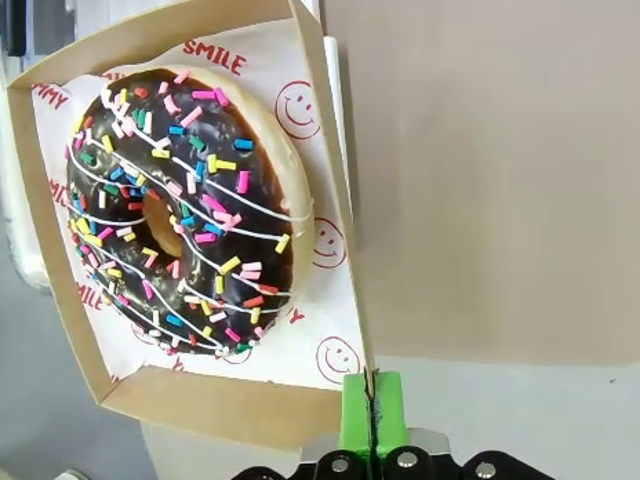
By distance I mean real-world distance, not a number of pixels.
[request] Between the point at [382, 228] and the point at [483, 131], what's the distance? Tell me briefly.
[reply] Best guess: 11.0 centimeters.
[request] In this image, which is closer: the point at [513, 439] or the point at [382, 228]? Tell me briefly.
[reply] The point at [382, 228] is the nearer one.
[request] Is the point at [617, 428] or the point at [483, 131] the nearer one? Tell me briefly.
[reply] It's the point at [483, 131].
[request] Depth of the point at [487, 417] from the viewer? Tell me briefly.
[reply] It's roughly 132.8 centimeters from the lens.
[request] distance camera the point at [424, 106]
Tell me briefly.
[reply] The depth is 36.0 centimeters.
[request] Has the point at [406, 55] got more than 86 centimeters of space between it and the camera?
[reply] no
